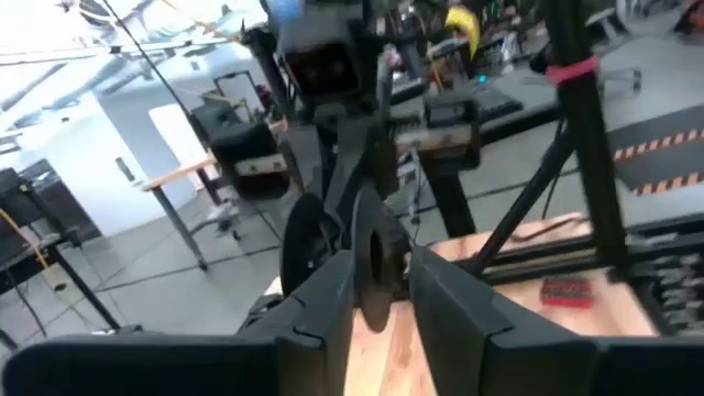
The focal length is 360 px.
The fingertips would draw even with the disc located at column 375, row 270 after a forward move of 2.1 in.
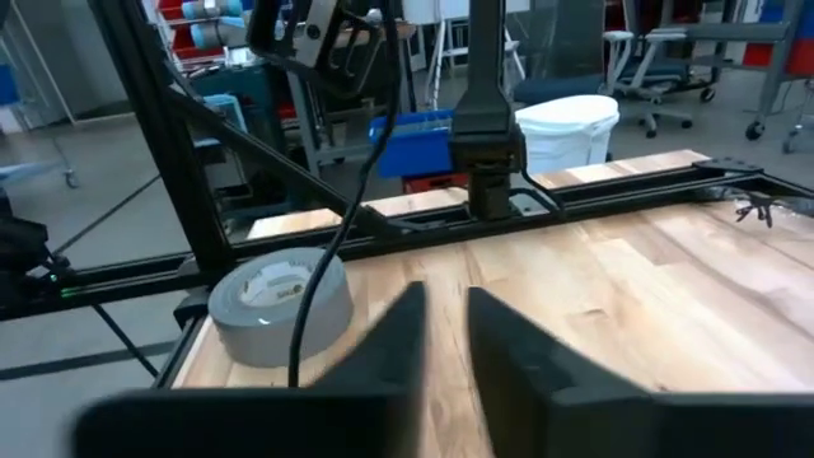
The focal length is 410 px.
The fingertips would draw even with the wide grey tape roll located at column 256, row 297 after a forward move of 10.6 in.
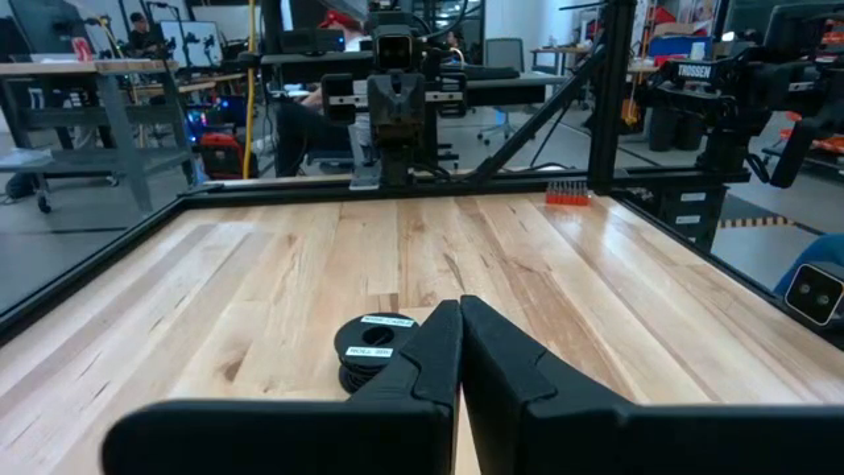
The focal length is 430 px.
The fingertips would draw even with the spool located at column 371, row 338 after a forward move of 8.3 in.
